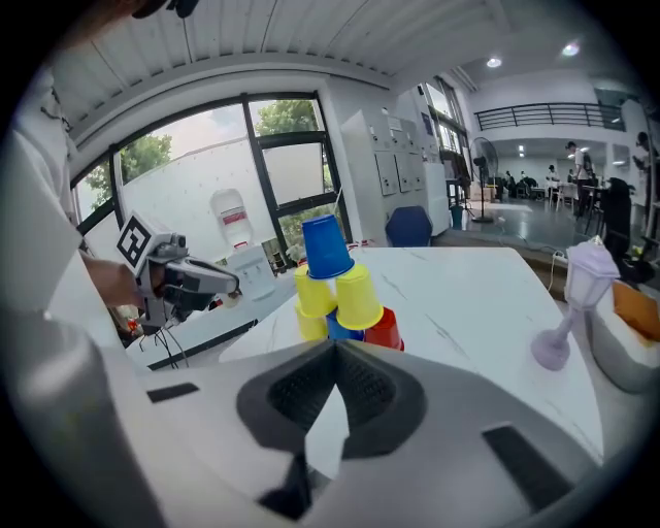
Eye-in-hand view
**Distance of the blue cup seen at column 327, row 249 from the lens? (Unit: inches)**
7.6 inches.

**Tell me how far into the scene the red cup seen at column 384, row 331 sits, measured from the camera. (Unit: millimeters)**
199 millimeters.

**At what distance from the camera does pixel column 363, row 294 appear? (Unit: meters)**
0.195 meters.

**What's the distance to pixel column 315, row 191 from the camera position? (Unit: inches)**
74.9 inches.

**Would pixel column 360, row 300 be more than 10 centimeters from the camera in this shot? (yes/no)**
Yes.

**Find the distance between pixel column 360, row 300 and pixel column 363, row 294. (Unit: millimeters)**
9 millimeters.

